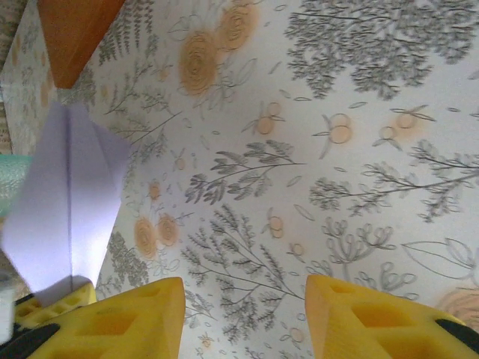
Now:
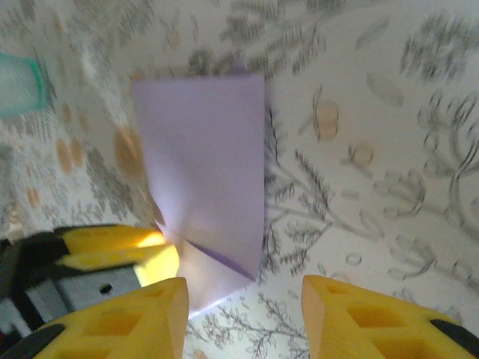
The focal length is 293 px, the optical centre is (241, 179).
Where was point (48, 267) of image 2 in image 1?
hidden
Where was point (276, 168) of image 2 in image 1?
[250, 255]
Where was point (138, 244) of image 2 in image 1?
hidden
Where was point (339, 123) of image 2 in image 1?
[283, 230]
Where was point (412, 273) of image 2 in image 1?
hidden
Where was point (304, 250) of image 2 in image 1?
[272, 312]
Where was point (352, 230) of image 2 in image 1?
[298, 297]
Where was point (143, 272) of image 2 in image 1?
hidden
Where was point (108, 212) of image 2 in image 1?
[127, 284]
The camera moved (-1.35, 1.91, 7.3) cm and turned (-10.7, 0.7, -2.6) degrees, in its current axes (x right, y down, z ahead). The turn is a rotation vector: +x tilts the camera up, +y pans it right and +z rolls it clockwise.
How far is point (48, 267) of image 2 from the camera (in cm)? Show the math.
In image 1: hidden, so can't triangulate
Depth by eye ≈ 14.5 cm
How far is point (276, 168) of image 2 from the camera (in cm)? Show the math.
In image 1: (250, 255)
Lens distortion: small
With the camera's turn undone = (250, 255) rotated by (10.7, -0.7, 2.6) degrees = (244, 199)
Shift in x = 244 - 276 = -32 px
Pixels from centre = 244 - 241 = 3 px
Depth = (focal length * move right - pixels from centre * move ahead) / shift = (293 * (-1.35) - 3 * 7.3) / (-32) = (-395.55 - 21.9) / (-32) = -417.45 / (-32) = 13.0 cm
